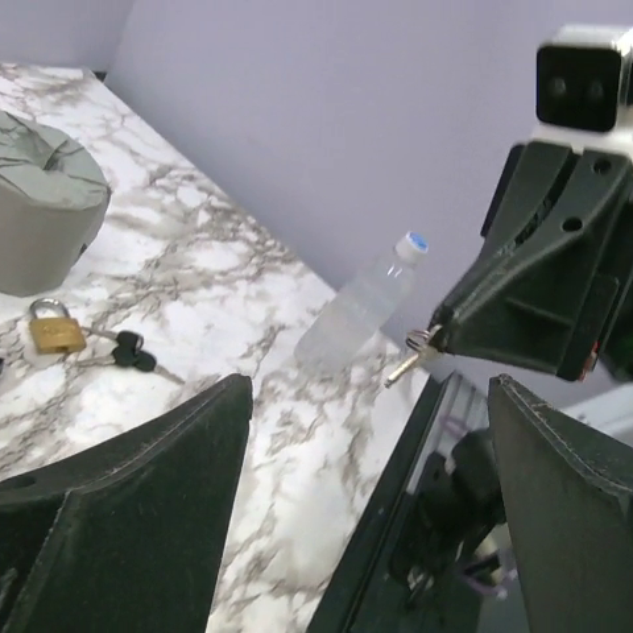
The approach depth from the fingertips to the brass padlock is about 19.2 cm.
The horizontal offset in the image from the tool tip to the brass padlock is 27.9 cm to the left.
